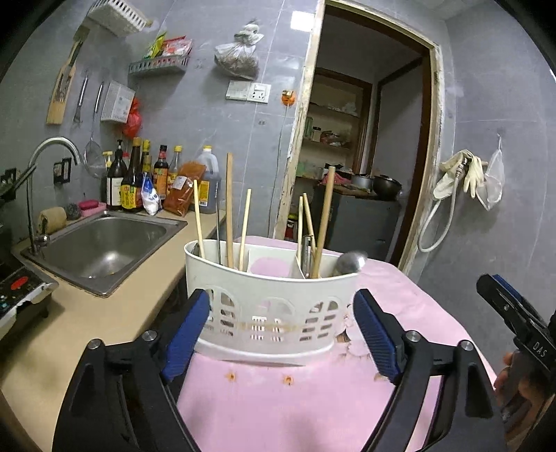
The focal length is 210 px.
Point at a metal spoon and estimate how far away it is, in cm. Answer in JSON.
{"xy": [350, 263], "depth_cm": 21.9}
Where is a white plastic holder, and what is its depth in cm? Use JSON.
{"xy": [261, 319], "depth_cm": 19.5}
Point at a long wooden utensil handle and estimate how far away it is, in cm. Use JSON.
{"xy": [327, 204], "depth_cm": 24.0}
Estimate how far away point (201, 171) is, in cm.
70.0
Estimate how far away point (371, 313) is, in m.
0.09
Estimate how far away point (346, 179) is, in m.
1.84
